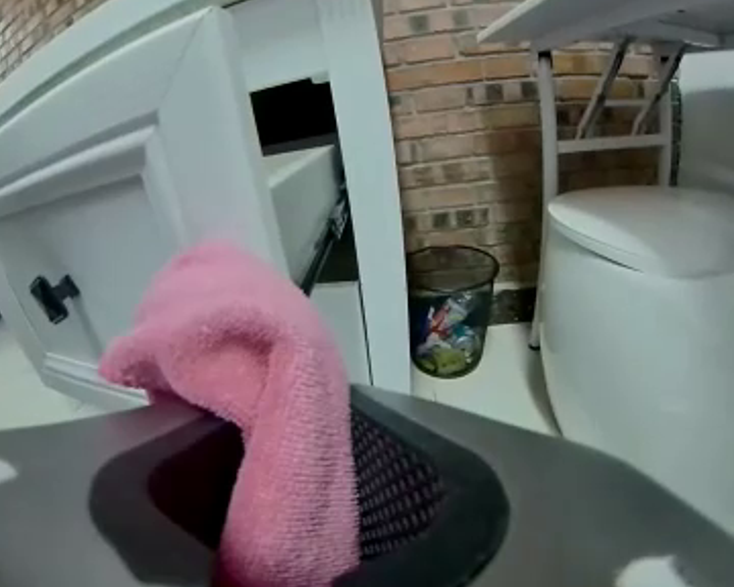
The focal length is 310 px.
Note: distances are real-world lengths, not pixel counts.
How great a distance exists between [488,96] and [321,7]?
576mm

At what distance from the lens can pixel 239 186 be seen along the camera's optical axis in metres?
0.092

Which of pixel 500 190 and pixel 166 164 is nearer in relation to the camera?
pixel 166 164

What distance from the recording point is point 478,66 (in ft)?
1.933

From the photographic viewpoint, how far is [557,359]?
53.0cm

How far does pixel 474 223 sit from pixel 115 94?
2.687 ft

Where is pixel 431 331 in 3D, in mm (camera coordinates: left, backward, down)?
(-162, -796, 96)

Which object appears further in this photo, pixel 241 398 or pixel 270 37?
pixel 270 37

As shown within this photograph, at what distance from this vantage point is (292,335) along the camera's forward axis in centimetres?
7.9

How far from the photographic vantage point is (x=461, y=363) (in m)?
0.792

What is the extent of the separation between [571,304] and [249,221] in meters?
0.508

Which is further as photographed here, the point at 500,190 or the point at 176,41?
the point at 500,190

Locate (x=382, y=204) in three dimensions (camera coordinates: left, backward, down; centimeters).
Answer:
(-1.7, -29.8, -8.7)

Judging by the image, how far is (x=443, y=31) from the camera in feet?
1.800

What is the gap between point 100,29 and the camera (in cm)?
16.8

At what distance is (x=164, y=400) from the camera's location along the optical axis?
74mm

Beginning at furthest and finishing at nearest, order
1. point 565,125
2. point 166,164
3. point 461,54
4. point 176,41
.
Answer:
point 565,125
point 461,54
point 166,164
point 176,41

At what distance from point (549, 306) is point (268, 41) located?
0.593 metres

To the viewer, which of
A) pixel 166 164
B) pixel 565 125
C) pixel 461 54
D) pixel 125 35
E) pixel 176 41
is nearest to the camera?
pixel 176 41

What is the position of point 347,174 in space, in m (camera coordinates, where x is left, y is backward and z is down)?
(0.017, -0.283, -0.115)

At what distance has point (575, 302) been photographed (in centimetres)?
44.4

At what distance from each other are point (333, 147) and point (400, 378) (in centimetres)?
30.1

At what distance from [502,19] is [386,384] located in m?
0.590
